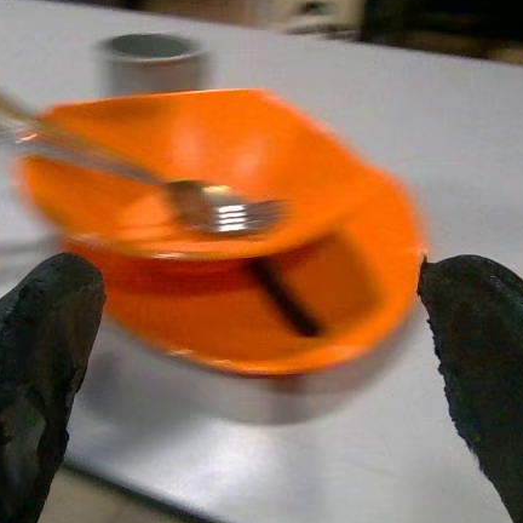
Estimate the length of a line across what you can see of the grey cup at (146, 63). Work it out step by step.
Real size ≈ 7.9 cm
Endpoints: (101, 66), (208, 59)
Size in the image = √((208 - 101)² + (66 - 59)²) = 107 px
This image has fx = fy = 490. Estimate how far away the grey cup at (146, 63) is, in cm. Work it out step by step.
Depth = focal length × real size / size in the image = 490 × 7.9 / 107 = 36.2 cm
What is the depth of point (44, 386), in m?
0.071
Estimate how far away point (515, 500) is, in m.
0.073
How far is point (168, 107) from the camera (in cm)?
32.2
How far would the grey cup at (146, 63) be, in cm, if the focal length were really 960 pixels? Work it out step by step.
Depth = focal length × real size / size in the image = 960 × 7.9 / 107 = 70.9 cm
